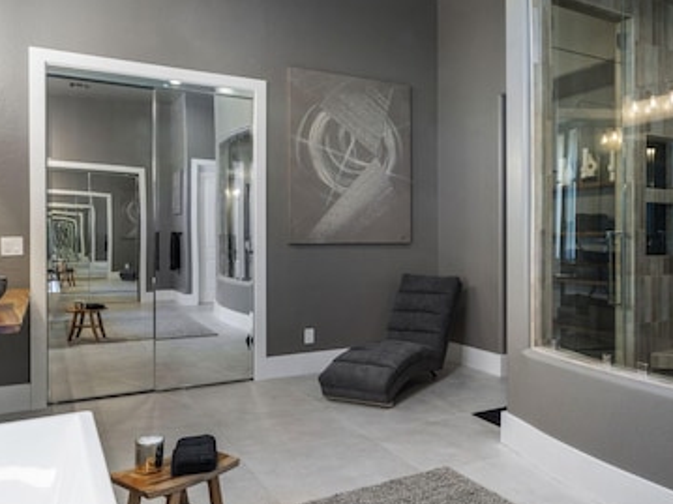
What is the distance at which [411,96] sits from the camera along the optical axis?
209 inches

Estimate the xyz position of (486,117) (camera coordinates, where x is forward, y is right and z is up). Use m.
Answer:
(4.82, 1.28, 1.15)

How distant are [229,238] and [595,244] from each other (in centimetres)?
278

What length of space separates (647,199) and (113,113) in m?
3.71

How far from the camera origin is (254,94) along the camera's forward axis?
15.5 ft

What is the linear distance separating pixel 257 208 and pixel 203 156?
0.57 meters

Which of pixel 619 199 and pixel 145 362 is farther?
pixel 145 362

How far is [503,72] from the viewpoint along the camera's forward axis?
461cm

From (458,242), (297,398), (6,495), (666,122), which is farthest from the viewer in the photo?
(458,242)

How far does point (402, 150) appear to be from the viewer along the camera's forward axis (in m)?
5.25

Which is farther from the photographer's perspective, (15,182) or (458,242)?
(458,242)

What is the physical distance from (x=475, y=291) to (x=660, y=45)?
244cm

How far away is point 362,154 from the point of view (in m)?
5.10

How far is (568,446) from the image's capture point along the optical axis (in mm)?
2687

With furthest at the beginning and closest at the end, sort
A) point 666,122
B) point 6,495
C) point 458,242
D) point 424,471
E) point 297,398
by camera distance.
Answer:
point 458,242 → point 297,398 → point 666,122 → point 424,471 → point 6,495

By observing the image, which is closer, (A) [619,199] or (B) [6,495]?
(B) [6,495]

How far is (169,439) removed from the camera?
354 centimetres

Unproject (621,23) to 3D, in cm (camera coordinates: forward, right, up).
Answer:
(320, 168, 135)

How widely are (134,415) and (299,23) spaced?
3.20 meters

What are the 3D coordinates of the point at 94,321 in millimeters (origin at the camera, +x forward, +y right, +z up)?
(4435, -1674, -474)

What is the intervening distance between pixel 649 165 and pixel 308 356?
300 centimetres

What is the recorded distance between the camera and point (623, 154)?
329 cm

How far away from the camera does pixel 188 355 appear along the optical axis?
471cm
